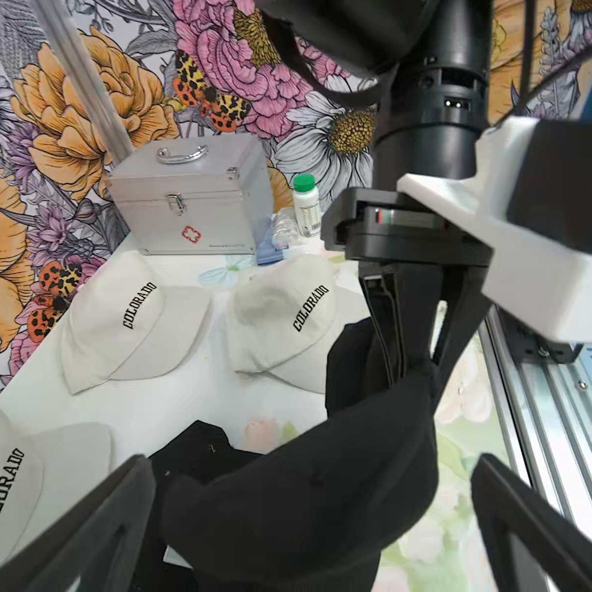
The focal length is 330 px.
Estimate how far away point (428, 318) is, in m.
0.155
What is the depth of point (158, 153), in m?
0.612
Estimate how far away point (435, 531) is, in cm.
32.3
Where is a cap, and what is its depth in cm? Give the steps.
Location: (133, 321)
Opposite edges: (71, 304), (179, 363)
Size in pixels = √((179 − 71)² + (363 − 304)²) = 123 px
Real size ≈ 18.7 cm
Distance = focal length × real size / size in pixels = 330 × 18.7 / 123 = 50.2 cm
